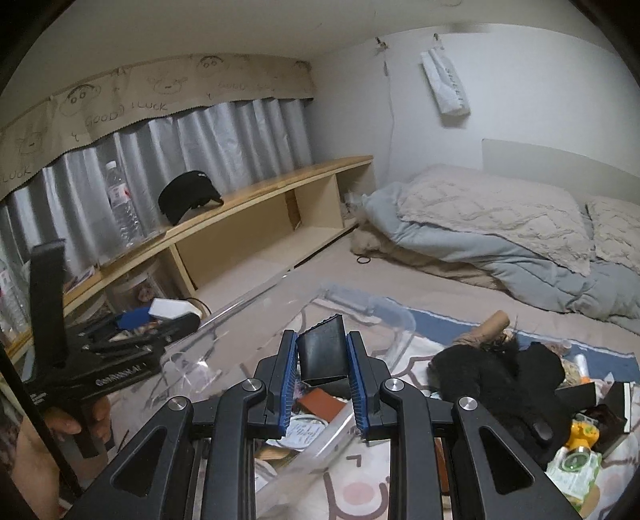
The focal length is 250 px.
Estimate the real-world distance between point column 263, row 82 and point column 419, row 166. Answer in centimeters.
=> 84.6
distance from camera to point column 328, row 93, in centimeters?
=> 107.7
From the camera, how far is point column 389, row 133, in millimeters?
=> 1028
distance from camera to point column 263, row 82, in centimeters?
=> 87.2
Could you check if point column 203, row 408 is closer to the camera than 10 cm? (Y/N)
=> Y.
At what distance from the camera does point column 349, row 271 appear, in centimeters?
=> 82.7
